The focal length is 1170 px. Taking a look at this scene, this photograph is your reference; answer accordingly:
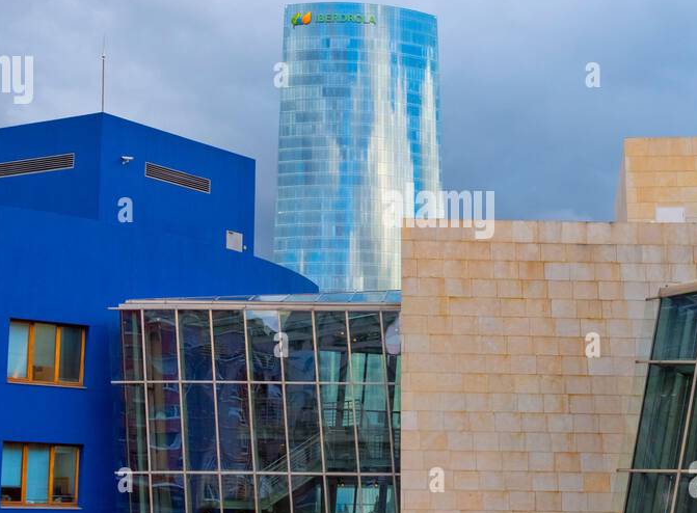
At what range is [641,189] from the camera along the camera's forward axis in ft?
104

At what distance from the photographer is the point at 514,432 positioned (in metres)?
22.0

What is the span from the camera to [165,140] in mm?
35972

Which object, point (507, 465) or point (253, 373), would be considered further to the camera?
point (253, 373)

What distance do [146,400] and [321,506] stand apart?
4684 millimetres

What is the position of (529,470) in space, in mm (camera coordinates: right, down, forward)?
(3388, 4028, 21827)

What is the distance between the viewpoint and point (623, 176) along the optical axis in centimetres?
3371

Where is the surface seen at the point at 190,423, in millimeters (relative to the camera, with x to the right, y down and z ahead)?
(-3482, 3695, 26336)

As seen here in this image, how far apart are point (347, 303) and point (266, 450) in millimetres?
3693

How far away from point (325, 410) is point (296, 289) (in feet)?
38.8

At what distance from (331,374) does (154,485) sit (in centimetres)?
480

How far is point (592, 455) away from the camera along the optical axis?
71.4 ft

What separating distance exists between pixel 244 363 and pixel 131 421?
3056 millimetres

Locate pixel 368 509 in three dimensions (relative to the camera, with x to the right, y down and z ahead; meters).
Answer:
(0.43, 5.40, 25.09)

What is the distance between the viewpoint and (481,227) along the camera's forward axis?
22558 millimetres

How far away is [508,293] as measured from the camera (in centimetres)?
2239

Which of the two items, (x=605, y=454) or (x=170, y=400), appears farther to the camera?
(x=170, y=400)

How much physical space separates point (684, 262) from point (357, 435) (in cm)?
791

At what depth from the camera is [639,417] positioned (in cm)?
2119

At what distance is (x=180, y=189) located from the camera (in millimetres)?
36442

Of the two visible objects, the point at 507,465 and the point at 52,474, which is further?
the point at 52,474
